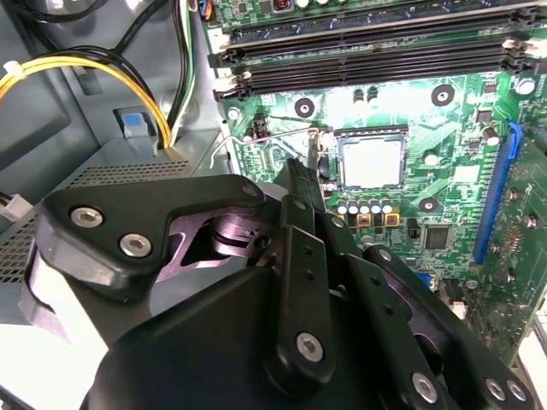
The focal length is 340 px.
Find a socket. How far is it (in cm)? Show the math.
Position in the image: (342, 141)
Edges: (339, 160), (406, 157)
Size in pixels = √((406 − 339)² + (160 − 157)²) = 67 px
Physical size ≈ 4.0 cm
Distance from the camera = focal length × physical size ÷ size in pixels = 340 × 4.0 ÷ 67 = 20.3 cm
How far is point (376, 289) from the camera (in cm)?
9.1
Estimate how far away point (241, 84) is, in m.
0.18
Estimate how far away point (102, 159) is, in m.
0.22
